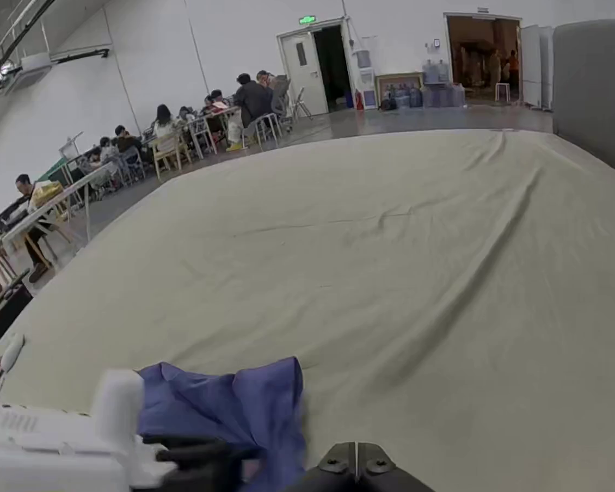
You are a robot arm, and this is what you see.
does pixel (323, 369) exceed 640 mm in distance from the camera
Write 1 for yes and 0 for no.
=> 0
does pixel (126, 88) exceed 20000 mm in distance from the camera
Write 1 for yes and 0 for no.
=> 0
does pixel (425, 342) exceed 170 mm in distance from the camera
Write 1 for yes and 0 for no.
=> 1
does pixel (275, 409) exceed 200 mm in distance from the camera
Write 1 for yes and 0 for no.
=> 1
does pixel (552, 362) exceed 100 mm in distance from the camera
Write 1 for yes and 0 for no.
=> 1
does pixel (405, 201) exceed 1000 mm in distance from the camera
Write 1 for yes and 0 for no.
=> 0
